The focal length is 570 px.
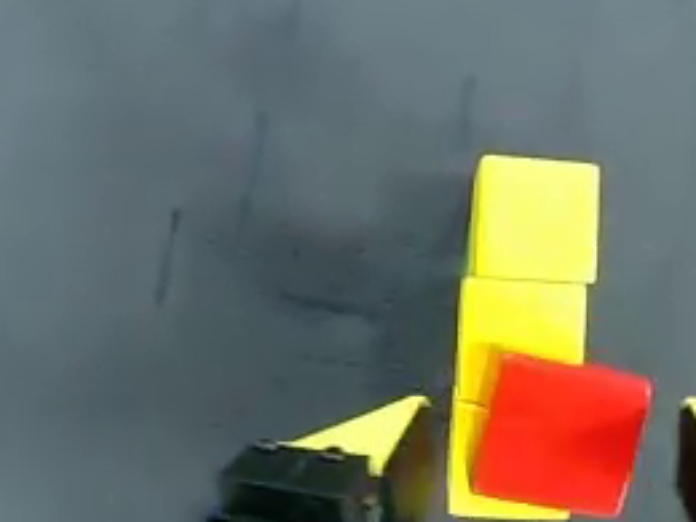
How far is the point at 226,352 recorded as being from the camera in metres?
0.235

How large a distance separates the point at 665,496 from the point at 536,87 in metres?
0.190

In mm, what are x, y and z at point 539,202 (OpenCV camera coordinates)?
(47, -15, 134)

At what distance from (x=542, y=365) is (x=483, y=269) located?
1.46 inches

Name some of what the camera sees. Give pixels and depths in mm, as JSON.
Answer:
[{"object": "yellow cubes", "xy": [534, 220], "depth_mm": 133}, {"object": "red cube", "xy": [560, 435], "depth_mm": 101}]

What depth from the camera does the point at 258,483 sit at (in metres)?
0.082

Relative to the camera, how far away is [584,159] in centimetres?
21.6

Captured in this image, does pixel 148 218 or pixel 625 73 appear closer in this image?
pixel 625 73

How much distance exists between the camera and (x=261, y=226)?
0.773 ft

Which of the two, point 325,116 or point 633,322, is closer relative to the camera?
point 633,322

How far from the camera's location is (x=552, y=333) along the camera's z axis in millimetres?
131

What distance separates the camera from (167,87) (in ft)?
0.810

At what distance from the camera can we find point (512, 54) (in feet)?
0.734

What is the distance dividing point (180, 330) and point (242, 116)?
94 millimetres

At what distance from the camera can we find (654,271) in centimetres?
20.9

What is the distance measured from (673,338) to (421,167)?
128 millimetres

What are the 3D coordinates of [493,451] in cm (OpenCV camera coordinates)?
(2.6, 3.8, 10.4)
